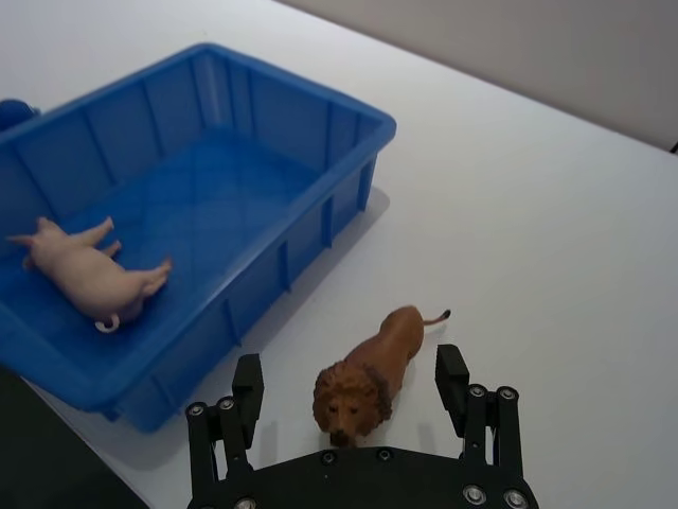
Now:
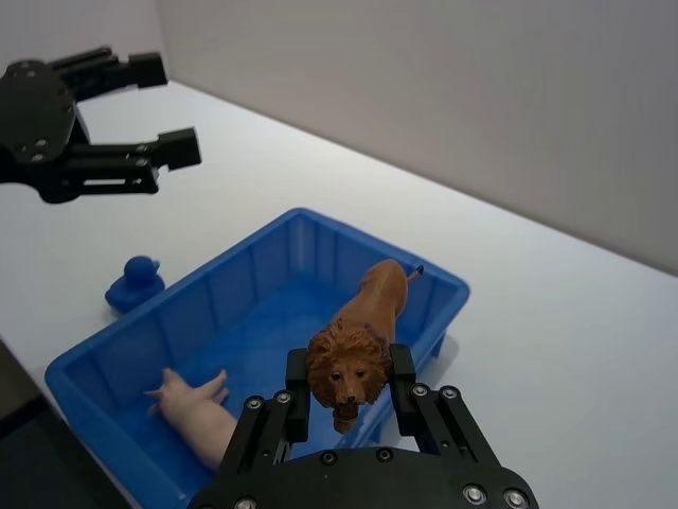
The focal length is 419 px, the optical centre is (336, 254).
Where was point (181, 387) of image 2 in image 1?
[56, 234]
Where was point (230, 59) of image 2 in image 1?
out of view
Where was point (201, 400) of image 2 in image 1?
[79, 246]
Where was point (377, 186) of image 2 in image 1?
[315, 44]
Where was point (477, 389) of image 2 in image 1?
[404, 241]
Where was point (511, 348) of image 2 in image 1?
[445, 203]
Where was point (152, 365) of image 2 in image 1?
[24, 215]
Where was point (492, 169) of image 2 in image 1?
[443, 22]
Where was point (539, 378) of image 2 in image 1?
[472, 230]
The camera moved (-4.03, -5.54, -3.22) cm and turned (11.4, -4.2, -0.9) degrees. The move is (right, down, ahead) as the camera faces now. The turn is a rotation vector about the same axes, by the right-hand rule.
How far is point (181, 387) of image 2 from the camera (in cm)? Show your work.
In image 1: (56, 234)
Lens distortion: small
Corrected for the turn = (56, 234) rotated by (-11.4, 4.2, 0.9) degrees = (96, 313)
Disparity in x = 96 - 181 = -85 px
Pixels from centre = 96 - 336 = -240 px
Depth = (focal length * move right - pixels from centre * move ahead) / disparity = (419 * (-4.03) - (-240) * (-3.22)) / (-85) = (-1688.57 - 772.8) / (-85) = -2461.37 / (-85) = 29.0 cm
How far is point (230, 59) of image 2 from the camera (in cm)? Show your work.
In image 1: out of view, so can't triangulate
Depth: about 75.3 cm
